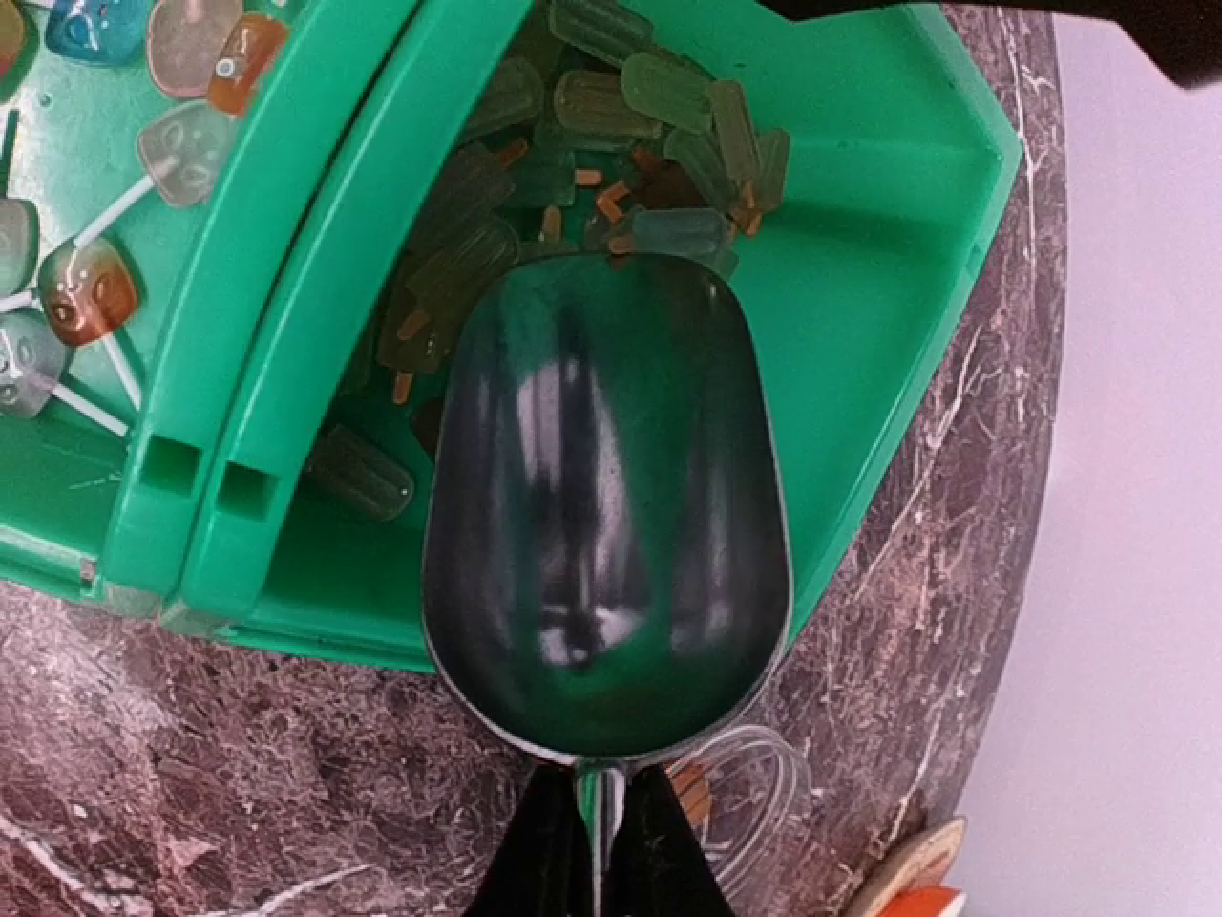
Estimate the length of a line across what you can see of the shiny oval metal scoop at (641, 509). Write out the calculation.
Actual size ≈ 5.5 cm
Edges: (432, 509), (781, 509)
Size in pixels = 781 - 432 = 349 px
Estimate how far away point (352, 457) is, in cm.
14.2
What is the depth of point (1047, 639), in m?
0.48
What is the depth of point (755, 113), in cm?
15.4
